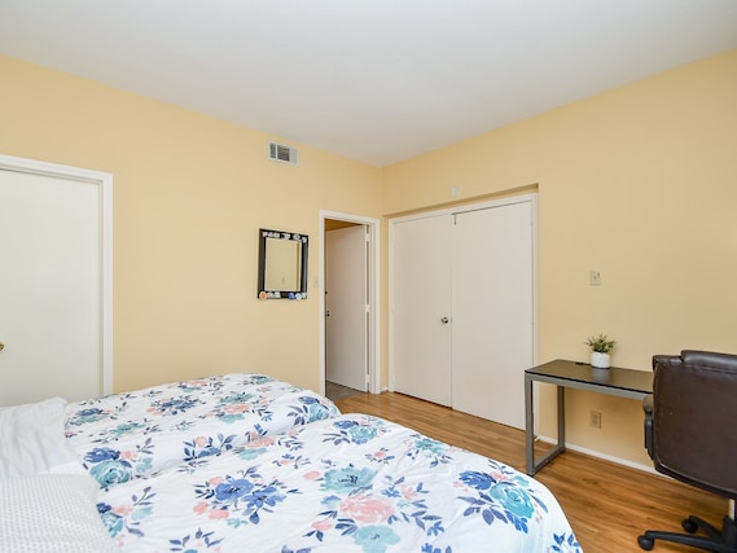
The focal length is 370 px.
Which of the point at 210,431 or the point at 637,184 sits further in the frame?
the point at 637,184

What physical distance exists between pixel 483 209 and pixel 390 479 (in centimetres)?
281

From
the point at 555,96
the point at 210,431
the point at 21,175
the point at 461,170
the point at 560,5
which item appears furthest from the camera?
the point at 461,170

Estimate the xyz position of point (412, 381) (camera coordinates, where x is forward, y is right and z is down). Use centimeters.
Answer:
(416, 49, 118)

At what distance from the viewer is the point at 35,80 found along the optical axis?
2253 millimetres

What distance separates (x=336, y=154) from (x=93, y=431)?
316cm

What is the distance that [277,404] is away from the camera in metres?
1.86

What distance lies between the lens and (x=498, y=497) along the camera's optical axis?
1.09 meters

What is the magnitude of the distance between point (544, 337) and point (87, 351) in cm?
341

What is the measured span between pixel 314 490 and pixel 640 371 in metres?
2.45

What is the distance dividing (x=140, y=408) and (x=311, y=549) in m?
1.38

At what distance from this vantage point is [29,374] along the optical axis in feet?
7.50

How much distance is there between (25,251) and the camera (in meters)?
2.26

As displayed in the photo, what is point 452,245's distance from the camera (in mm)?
3749

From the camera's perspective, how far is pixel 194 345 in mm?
2886

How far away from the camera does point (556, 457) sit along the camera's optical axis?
2763mm

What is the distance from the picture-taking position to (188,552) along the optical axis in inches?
34.1

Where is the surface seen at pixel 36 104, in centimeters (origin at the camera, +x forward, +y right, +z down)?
(226, -208, -108)

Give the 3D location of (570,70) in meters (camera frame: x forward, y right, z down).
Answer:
(2.42, 1.31, -1.33)

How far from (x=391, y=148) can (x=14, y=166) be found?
292 cm

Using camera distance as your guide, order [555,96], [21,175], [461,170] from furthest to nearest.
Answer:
[461,170], [555,96], [21,175]

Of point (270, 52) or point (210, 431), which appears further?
point (270, 52)

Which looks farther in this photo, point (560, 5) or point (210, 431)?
point (560, 5)
